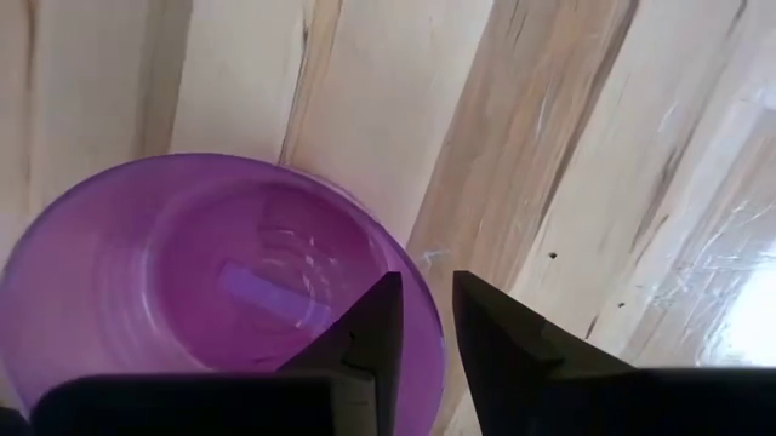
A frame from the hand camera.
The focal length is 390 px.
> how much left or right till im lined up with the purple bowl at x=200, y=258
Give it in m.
Looks like 0.081 metres to the left.
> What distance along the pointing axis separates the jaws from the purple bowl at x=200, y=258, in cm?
3.4 centimetres along the approach axis.
